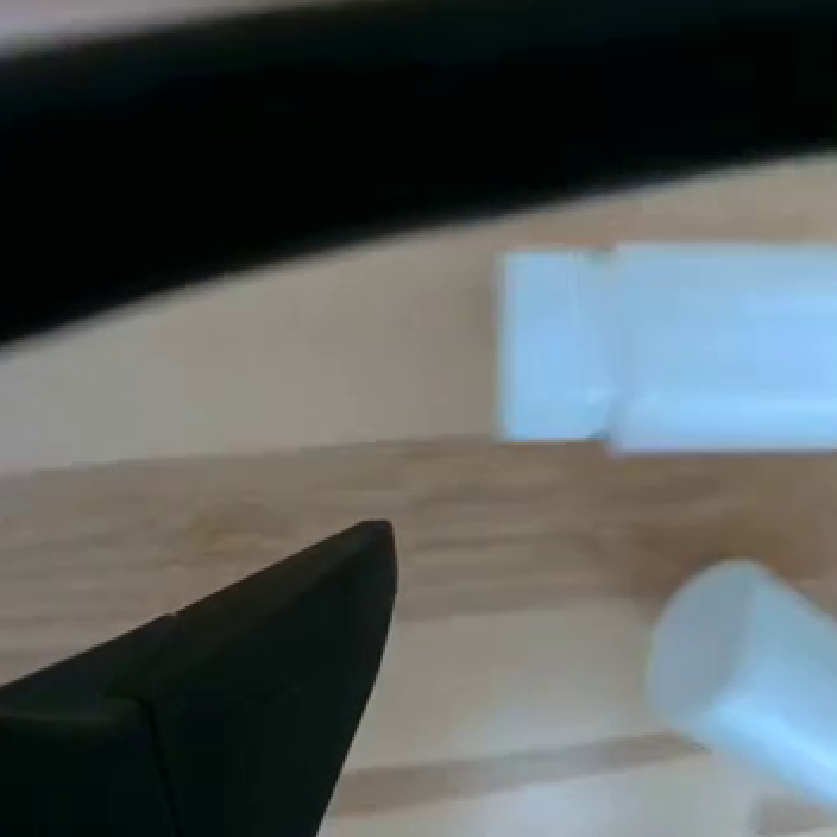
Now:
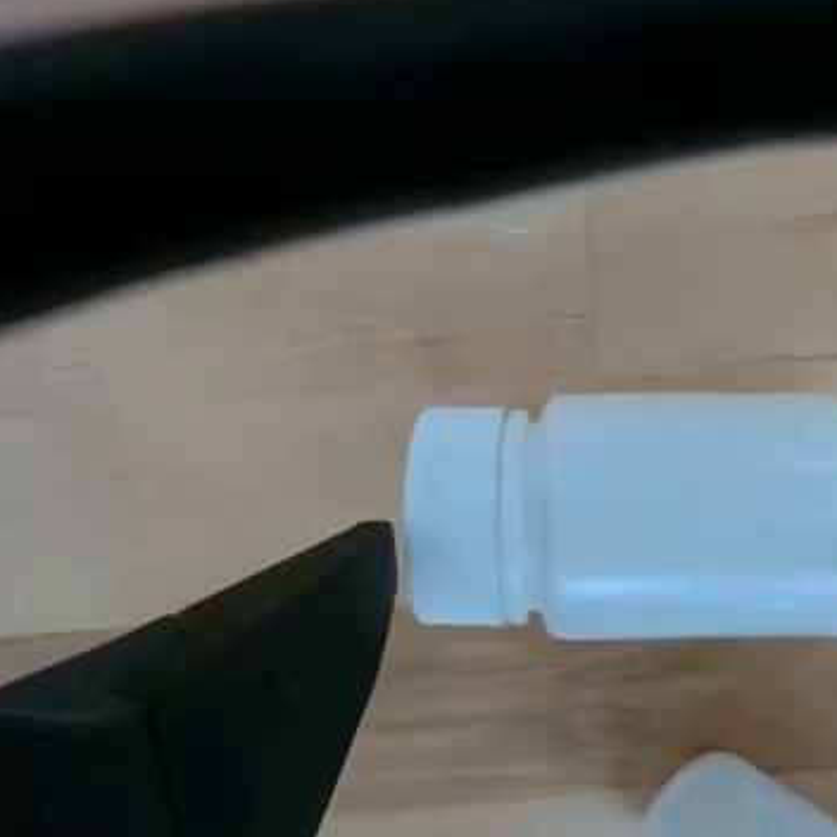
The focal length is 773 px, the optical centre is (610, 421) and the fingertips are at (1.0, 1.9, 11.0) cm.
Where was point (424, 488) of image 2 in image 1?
[515, 321]
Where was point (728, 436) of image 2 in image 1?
[772, 279]
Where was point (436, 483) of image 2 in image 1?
[525, 317]
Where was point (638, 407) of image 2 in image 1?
[695, 253]
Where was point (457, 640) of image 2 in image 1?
[506, 468]
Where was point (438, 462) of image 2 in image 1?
[526, 299]
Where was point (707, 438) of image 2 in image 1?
[754, 281]
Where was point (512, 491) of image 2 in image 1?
[590, 321]
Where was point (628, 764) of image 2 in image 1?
[645, 575]
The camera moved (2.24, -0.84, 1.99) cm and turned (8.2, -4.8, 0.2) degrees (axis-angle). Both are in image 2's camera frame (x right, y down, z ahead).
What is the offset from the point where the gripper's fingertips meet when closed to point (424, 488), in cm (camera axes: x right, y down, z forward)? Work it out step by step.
Same point in image 1: (515, 321)
Lens distortion: small
Corrected for the turn = (515, 321) rotated by (-8.2, 4.8, -0.2) degrees = (581, 433)
Disparity in x = 581 − 424 = 157 px
Pixels from centre = 581 − 610 = -29 px
Depth = (focal length × move right − pixels from centre × move ahead) / disparity = (773 × 2.24 − (-29) × 1.99) / 157 = (1731.52 − (-57.71)) / 157 = 1789.23 / 157 = 11.4 cm
Right of the camera = (x − centre x) × depth / focal length = (424 − 610) × 11.4 / 773 = -2.7 cm
Down from the camera = (y − centre y) × depth / focal length = (488 − 421) × 11.4 / 773 = 1.0 cm
From the fingertips = (right, down, depth) − fingertips = (-2.7, 1.0, 11.4) − (1.0, 1.9, 11.0) = (-3.7, -0.9, 0.4) cm
Is that point where the fingertips would close? maybe
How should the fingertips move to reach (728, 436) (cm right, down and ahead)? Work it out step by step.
Same point in image 1: (772, 279)
Lens distortion: small
Corrected for the turn = (772, 279) rotated by (-8.2, 4.8, -0.2) degrees = (838, 389)
Disparity in x = 838 − 728 = 110 px
Pixels from centre = 838 − 610 = 228 px
Depth = (focal length × move right − pixels from centre × move ahead) / disparity = (773 × 2.24 − 228 × 1.99) / 110 = (1731.52 − 453.72) / 110 = 1277.8 / 110 = 11.6 cm
Right of the camera = (x − centre x) × depth / focal length = (728 − 610) × 11.6 / 773 = 1.8 cm
Down from the camera = (y − centre y) × depth / focal length = (436 − 421) × 11.6 / 773 = 0.2 cm
From the fingertips = (right, down, depth) − fingertips = (1.8, 0.2, 11.6) − (1.0, 1.9, 11.0) = (0.8, -1.7, 0.6) cm
Is that point where the fingertips would close? maybe
